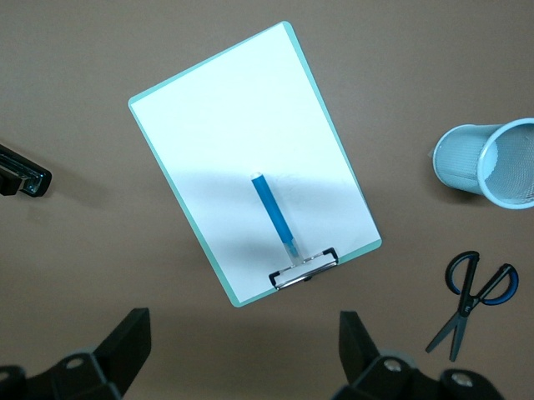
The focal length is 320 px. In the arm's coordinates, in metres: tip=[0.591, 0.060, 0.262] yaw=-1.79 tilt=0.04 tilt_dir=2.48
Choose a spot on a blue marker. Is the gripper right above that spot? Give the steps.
Blue marker: pixel (259, 179)
Where the gripper would land: (262, 216)
Gap right in the image: about -0.003 m
Gap up in the image: about 0.050 m
Image right, in the arm's axes = (cos(yaw), sin(yaw)) = (cos(-1.79), sin(-1.79)) = (-0.217, -0.976)
Image up, in the arm's axes = (-sin(yaw), cos(yaw)) = (0.976, -0.217)
Move = gap right * image right + gap up * image up = -0.003 * (-0.217, -0.976) + 0.050 * (0.976, -0.217) = (0.049, -0.008) m
Goal = tip + move = (0.591, 0.060) + (0.049, -0.008) = (0.640, 0.052) m
Distance to move = sqrt(0.049^2 + (-0.008)^2) = 0.050 m
Lined up (within 0.02 m)? 0.050 >= 0.02, so no
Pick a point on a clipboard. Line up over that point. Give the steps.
Clipboard: pixel (244, 112)
Where the gripper would land: (262, 216)
Gap right in the image: about -0.021 m
Gap up in the image: about 0.133 m
Image right, in the arm's axes = (cos(yaw), sin(yaw)) = (cos(-1.79), sin(-1.79)) = (-0.217, -0.976)
Image up, in the arm's axes = (-sin(yaw), cos(yaw)) = (0.976, -0.217)
Move = gap right * image right + gap up * image up = -0.021 * (-0.217, -0.976) + 0.133 * (0.976, -0.217) = (0.134, -0.008) m
Goal = tip + move = (0.591, 0.060) + (0.134, -0.008) = (0.725, 0.052) m
Distance to move = sqrt(0.134^2 + (-0.008)^2) = 0.134 m
Lined up to begin with (within 0.02 m)? 0.134 >= 0.02, so no
